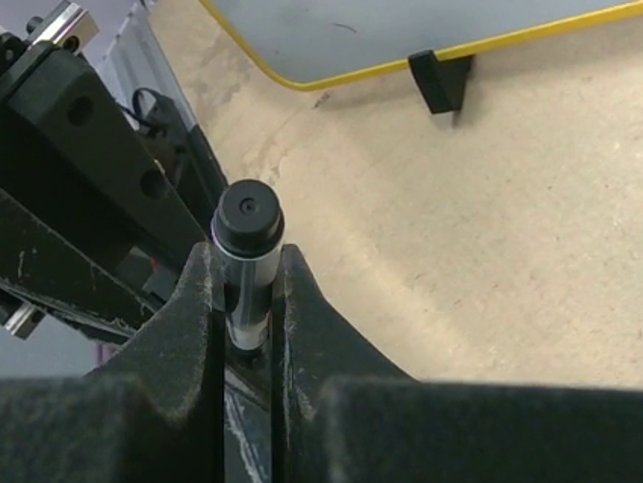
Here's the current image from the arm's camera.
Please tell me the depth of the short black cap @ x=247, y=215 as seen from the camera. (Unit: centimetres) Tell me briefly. The range from the camera to the short black cap @ x=247, y=215 is 9.7 cm.
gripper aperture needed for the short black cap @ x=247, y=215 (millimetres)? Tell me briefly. The short black cap @ x=247, y=215 is roughly 10 mm across.
